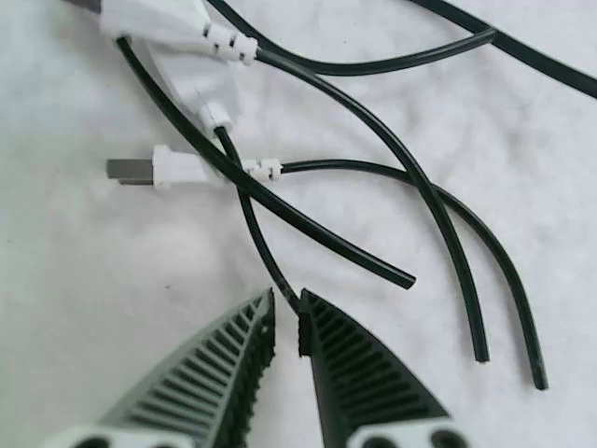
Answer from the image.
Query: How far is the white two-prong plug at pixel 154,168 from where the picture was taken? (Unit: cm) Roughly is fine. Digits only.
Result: 11
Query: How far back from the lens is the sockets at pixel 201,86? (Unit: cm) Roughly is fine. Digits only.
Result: 11
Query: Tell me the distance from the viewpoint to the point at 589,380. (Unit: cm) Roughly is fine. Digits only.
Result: 13
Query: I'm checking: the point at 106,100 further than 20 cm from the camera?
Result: No.
